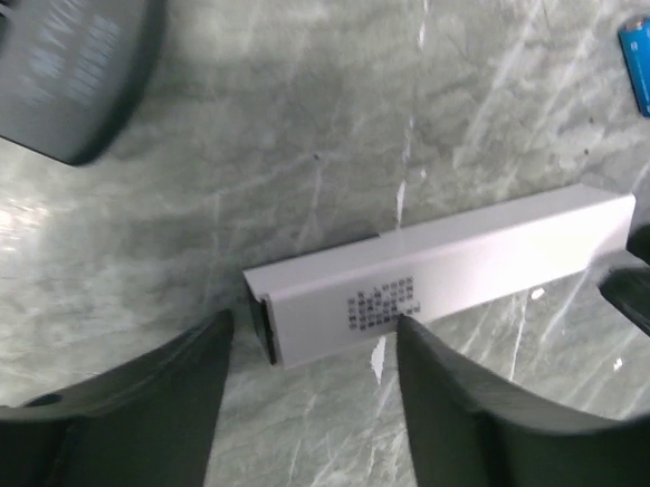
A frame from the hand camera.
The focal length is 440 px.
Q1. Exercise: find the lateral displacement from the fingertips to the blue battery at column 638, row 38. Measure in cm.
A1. right 12.2 centimetres

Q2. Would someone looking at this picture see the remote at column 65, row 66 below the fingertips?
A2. no

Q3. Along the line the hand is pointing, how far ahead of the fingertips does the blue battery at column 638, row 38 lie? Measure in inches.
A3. roughly 3.7 inches

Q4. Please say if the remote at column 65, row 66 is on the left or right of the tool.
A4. left

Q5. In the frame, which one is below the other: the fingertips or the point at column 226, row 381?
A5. the point at column 226, row 381

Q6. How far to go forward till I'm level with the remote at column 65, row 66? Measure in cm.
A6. roughly 0.6 centimetres

